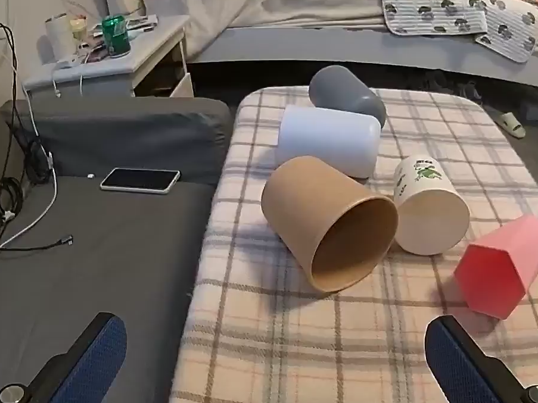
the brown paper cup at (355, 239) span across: 7.4 cm.
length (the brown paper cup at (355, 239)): 11.5 cm.
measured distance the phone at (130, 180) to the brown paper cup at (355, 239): 54.6 cm.
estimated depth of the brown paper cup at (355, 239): 31.8 cm.
